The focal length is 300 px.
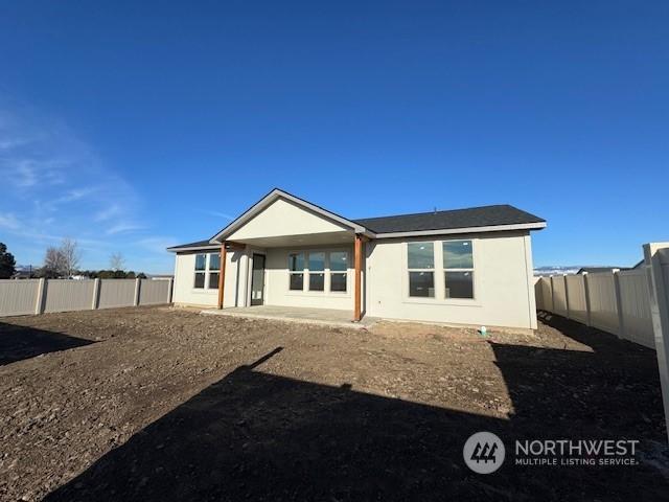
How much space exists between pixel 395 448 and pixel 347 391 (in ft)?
5.33

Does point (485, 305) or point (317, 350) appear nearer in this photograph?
point (317, 350)

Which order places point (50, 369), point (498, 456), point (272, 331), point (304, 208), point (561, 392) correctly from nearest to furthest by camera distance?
1. point (498, 456)
2. point (561, 392)
3. point (50, 369)
4. point (272, 331)
5. point (304, 208)

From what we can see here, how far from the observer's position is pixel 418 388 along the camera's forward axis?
4824mm

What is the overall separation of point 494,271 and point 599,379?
4.77 m

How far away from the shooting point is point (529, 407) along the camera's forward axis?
4.11 meters

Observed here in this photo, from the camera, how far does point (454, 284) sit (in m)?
10.1

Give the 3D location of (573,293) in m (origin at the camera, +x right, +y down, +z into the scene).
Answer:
(8.96, 1.59, 11.27)

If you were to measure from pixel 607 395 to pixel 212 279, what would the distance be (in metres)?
14.8

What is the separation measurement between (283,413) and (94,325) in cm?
985

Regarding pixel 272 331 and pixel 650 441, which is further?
pixel 272 331

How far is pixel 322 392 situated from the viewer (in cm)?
465

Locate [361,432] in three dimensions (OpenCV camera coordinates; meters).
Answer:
(0.30, 2.07, 3.43)

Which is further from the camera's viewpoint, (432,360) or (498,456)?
(432,360)

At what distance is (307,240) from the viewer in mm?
12648

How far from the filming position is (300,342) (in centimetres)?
779

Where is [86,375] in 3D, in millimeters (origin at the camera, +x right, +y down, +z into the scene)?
(-4391, 2209, 5312)

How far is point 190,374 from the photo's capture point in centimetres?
547

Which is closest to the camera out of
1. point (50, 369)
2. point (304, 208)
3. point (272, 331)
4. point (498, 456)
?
point (498, 456)

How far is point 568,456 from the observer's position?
303 cm

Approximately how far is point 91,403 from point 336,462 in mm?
3724

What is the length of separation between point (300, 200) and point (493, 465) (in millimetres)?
9761

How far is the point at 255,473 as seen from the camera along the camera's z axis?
2.74 meters
